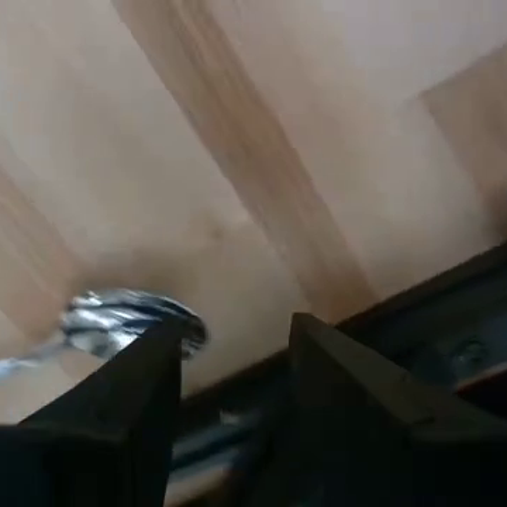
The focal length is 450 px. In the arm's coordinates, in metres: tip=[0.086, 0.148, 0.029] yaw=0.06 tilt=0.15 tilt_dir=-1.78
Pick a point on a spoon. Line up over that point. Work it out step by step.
Spoon: pixel (24, 361)
Where the gripper would land: (229, 230)
Offset right in the picture ≈ -0.085 m
Offset up in the picture ≈ -0.065 m
Picture right, in the arm's axes = (cos(yaw), sin(yaw)) = (cos(0.06), sin(0.06)) = (0.998, 0.060)
Picture up, in the arm's axes = (-sin(yaw), cos(yaw)) = (-0.060, 0.998)
Move = offset right × picture right + offset up × picture up = -0.085 × (0.998, 0.060) + (-0.065) × (-0.060, 0.998) = (-0.081, -0.070) m
Goal = tip + move = (0.086, 0.148) + (-0.081, -0.070) = (0.005, 0.078) m
Length of the move = √((-0.081)² + (-0.070)²) = 0.107 m
Lined up before moving (within 0.02 m)? 0.107 ≥ 0.02, so no
